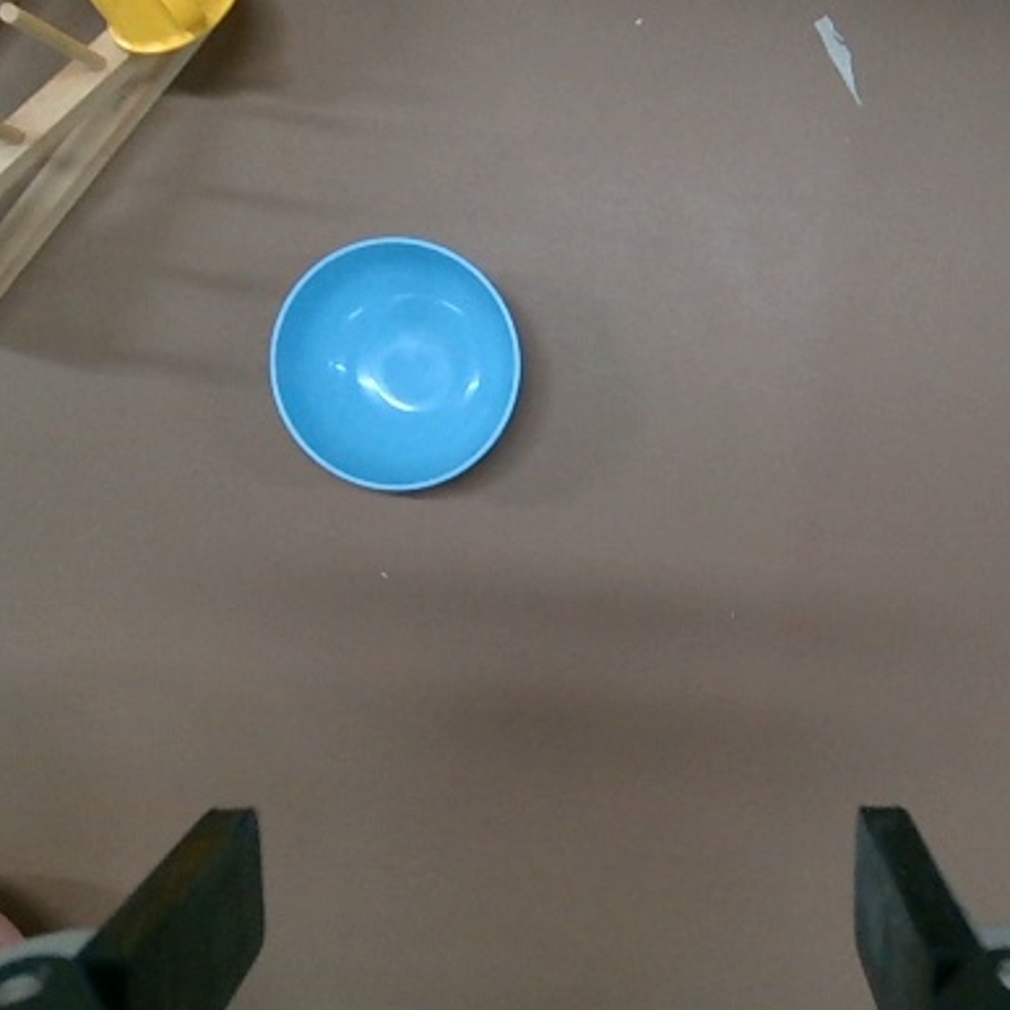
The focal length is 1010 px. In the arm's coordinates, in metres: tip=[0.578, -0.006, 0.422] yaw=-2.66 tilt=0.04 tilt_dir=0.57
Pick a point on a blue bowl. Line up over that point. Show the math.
Blue bowl: at (394, 347)
Where the gripper would land: (635, 488)
Offset right in the picture: about -0.136 m
Offset up in the picture: about 0.083 m
Picture right, in the arm's axes = (cos(yaw), sin(yaw)) = (cos(-2.66), sin(-2.66)) = (-0.886, -0.463)
Picture up, in the arm's axes = (-sin(yaw), cos(yaw)) = (0.463, -0.886)
Move = offset right * picture right + offset up * picture up = -0.136 * (-0.886, -0.463) + 0.083 * (0.463, -0.886) = (0.159, -0.011) m
New position = tip + move = (0.578, -0.006) + (0.159, -0.011) = (0.737, -0.017) m
Length of the move = sqrt(0.159^2 + (-0.011)^2) = 0.159 m
Already lined up (within 0.02 m)? 0.159 >= 0.02, so no
